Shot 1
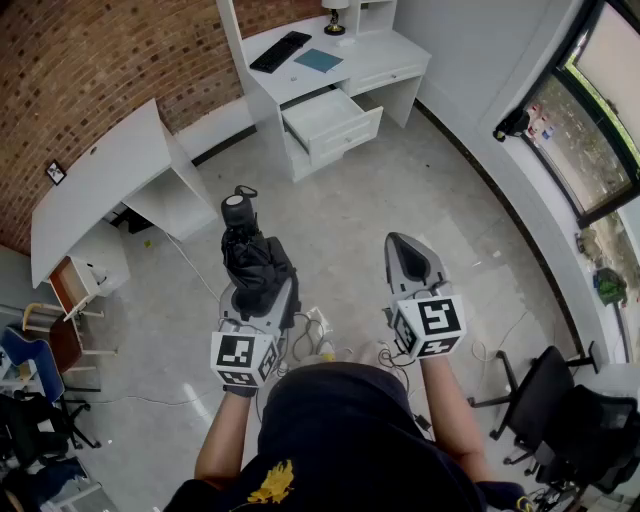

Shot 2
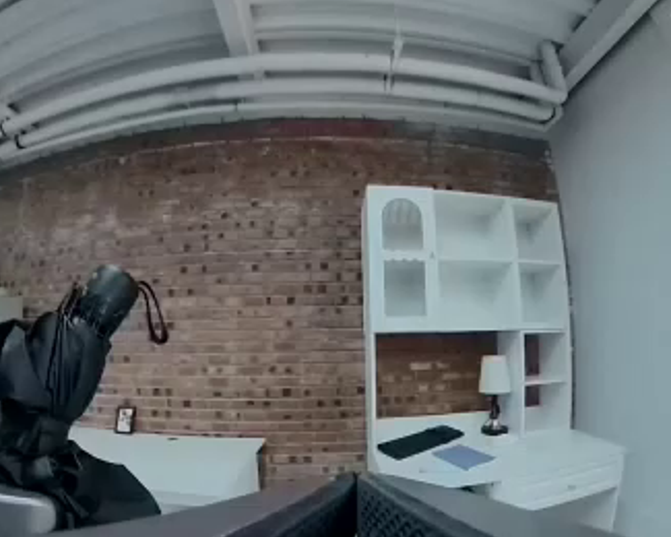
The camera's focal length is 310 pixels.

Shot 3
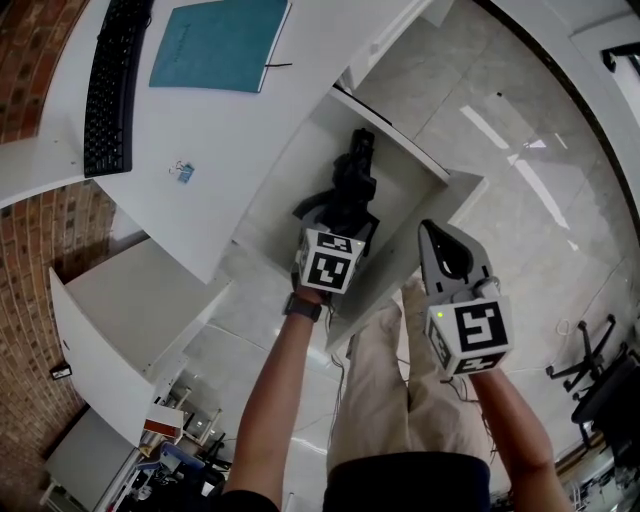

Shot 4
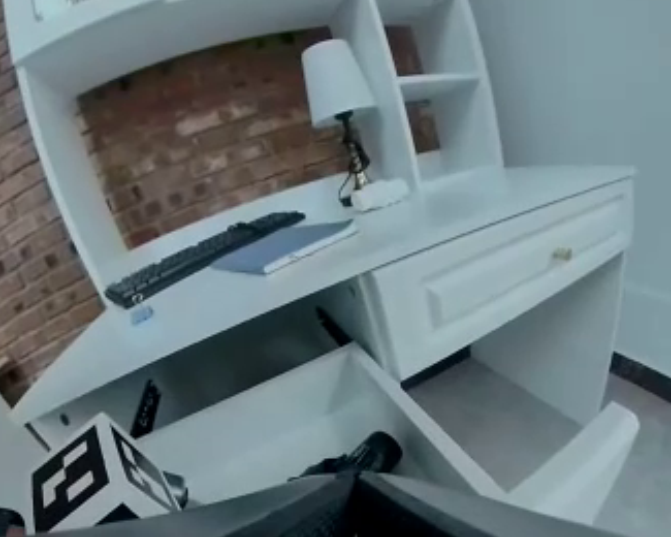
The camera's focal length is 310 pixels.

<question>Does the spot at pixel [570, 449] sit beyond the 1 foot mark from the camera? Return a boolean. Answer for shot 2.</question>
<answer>true</answer>
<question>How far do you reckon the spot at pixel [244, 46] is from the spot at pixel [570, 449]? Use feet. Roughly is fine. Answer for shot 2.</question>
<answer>8</answer>
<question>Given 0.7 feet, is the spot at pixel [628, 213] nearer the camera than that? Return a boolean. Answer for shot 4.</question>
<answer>false</answer>
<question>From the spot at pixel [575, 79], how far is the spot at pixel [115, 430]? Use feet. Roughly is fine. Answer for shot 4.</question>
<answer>4</answer>
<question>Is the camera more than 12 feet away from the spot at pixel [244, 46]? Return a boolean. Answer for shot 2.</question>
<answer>false</answer>
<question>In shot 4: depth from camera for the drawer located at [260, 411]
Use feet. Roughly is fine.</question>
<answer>1</answer>
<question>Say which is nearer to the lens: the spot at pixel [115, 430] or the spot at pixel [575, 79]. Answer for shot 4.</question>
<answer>spot at pixel [115, 430]</answer>
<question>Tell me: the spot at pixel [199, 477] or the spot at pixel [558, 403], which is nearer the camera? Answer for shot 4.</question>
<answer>spot at pixel [199, 477]</answer>
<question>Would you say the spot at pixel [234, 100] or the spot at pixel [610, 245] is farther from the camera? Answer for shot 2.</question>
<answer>spot at pixel [234, 100]</answer>
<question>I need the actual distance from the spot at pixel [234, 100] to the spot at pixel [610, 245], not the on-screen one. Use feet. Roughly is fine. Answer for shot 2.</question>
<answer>7</answer>
